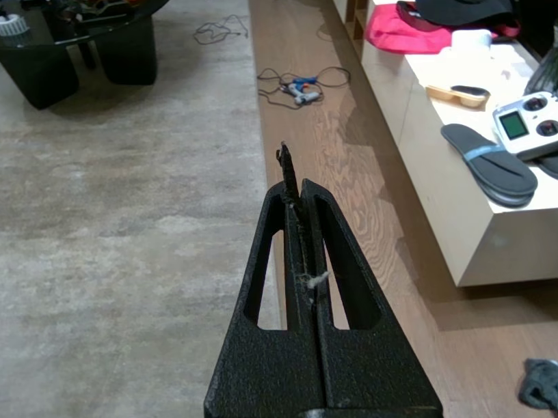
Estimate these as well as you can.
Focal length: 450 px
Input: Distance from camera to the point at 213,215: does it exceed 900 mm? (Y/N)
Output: Y
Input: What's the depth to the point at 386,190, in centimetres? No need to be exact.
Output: 156
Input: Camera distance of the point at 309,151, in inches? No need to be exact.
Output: 67
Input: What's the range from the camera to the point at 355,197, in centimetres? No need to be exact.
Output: 154
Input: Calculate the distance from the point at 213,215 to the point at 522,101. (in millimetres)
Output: 938
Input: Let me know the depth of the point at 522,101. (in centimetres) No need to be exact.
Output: 110
